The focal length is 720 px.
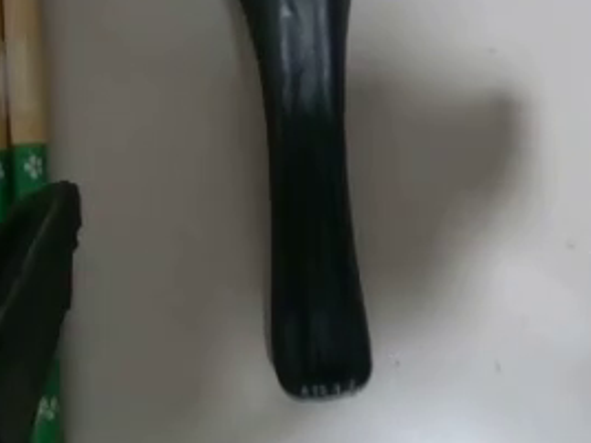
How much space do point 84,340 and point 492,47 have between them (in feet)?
0.401

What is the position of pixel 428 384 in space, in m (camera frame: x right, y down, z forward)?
(0.034, 0.042, 0.183)

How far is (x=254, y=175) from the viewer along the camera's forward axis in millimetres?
172

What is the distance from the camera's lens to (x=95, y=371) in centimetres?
17.1

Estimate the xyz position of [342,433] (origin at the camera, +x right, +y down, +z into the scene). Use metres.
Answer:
(0.012, 0.053, 0.180)

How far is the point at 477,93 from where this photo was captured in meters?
0.180

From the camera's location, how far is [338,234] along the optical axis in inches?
6.41

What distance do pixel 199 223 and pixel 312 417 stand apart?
0.056 metres

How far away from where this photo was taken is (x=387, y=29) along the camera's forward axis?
17.6 cm

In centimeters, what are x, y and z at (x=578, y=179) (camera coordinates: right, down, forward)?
(7.4, -1.1, 18.6)

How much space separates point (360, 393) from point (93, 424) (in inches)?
2.56

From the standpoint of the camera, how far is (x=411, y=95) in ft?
0.582

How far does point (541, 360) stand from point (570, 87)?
0.071 metres

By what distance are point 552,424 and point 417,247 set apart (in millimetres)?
60

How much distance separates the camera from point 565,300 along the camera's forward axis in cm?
18.8

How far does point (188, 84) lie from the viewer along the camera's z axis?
17.1 centimetres

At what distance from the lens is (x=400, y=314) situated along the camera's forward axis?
0.595ft

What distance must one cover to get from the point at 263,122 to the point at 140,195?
0.111 ft
